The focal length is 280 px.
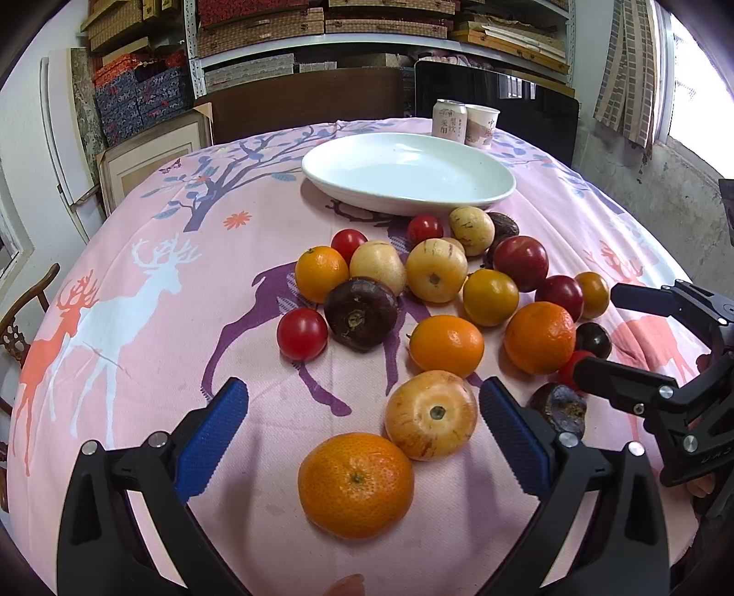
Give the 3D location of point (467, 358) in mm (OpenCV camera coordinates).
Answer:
(53, 29, 134)

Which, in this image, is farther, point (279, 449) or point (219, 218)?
point (219, 218)

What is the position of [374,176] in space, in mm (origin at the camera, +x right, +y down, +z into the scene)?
(15, -158, 330)

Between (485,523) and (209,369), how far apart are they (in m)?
0.181

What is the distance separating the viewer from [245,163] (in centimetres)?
40.3

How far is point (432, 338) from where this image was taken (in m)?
0.141

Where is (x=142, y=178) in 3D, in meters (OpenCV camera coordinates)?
(-0.994, -0.558, 0.891)

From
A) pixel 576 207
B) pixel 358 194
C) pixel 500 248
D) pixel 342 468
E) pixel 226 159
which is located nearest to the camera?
pixel 342 468

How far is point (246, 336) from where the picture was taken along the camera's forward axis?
177 mm

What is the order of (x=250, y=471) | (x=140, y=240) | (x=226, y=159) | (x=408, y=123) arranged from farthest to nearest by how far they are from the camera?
(x=408, y=123)
(x=226, y=159)
(x=140, y=240)
(x=250, y=471)

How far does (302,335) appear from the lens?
151mm

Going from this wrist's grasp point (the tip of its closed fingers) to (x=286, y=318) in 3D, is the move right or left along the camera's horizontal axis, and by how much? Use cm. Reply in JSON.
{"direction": "left", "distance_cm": 4.3}

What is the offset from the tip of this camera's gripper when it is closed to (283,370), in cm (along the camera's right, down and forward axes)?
(-4.7, 0.6, 3.0)

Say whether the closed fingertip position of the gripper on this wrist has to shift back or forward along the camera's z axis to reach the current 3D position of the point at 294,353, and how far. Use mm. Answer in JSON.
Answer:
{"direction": "forward", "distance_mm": 22}

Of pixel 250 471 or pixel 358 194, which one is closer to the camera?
pixel 250 471

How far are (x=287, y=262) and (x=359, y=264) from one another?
0.081 meters

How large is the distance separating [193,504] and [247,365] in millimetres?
94

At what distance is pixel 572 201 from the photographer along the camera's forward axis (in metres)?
0.298

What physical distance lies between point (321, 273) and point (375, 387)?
0.076 m

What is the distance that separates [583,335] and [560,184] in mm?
315

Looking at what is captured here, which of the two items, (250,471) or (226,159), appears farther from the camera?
(226,159)

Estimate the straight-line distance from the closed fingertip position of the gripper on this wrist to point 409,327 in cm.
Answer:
6.1

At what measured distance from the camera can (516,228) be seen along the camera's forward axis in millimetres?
228

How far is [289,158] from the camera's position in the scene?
0.405 m

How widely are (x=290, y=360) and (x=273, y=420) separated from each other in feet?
0.131

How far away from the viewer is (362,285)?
15.6cm

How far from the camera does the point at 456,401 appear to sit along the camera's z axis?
116mm
